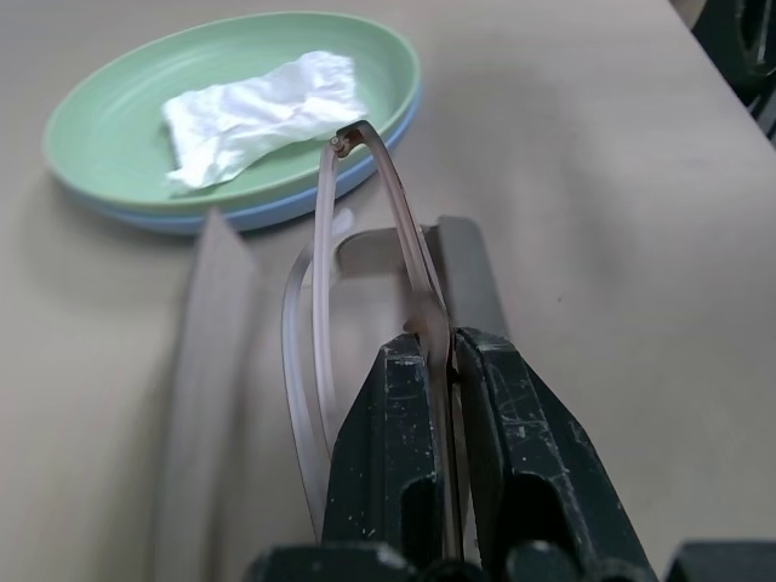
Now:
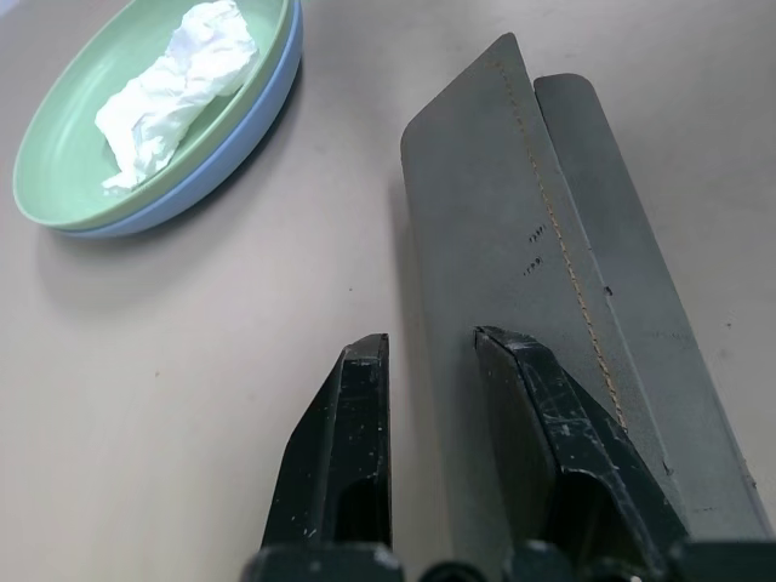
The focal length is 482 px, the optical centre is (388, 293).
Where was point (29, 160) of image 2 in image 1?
[72, 114]
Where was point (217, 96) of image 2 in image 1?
[314, 137]
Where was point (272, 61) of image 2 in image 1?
[391, 131]
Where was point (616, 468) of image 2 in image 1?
on the gripper
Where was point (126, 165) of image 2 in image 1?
[195, 165]
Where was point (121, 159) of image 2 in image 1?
[189, 157]
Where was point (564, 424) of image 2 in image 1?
on the gripper
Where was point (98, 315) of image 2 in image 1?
[93, 304]
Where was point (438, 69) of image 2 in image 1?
[534, 199]
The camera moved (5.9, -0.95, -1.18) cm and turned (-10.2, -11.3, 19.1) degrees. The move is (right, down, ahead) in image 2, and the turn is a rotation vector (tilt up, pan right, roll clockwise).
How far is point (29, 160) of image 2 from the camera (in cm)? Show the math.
Match in image 1: (72, 114)
Lens distortion: small
With the camera's turn undone = (72, 114) rotated by (10.2, 11.3, -19.1) degrees = (128, 134)
Shift in x = 128 − 29 = 99 px
Pixels from centre = 128 − 388 = -260 px
Depth = (focal length × move right − pixels from centre × move ahead) ÷ shift = (482 × 5.9 − (-260) × (-1.18)) ÷ 99 = (2843.8 − 306.8) ÷ 99 = 2537 ÷ 99 = 25.6 cm
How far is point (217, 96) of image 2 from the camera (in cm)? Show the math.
Match in image 1: (314, 137)
Lens distortion: small
With the camera's turn undone = (314, 137) rotated by (10.2, 11.3, -19.1) degrees = (342, 61)
Shift in x = 342 − 217 = 125 px
Pixels from centre = 342 − 388 = -46 px
Depth = (focal length × move right − pixels from centre × move ahead) ÷ shift = (482 × 5.9 − (-46) × (-1.18)) ÷ 125 = (2843.8 − 54.28) ÷ 125 = 2789.52 ÷ 125 = 22.3 cm
